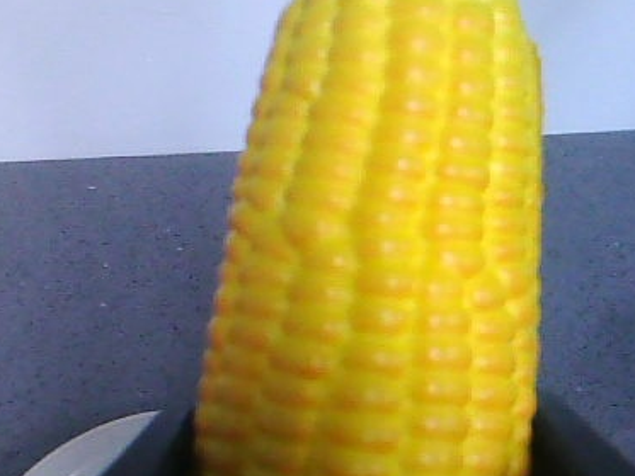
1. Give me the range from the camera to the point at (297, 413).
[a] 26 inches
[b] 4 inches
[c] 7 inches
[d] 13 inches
b
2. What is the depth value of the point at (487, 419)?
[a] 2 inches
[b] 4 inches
b
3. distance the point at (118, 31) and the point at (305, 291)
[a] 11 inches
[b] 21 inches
b
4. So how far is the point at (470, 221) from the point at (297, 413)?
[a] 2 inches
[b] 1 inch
b
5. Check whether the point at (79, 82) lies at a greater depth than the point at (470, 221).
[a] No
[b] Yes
b
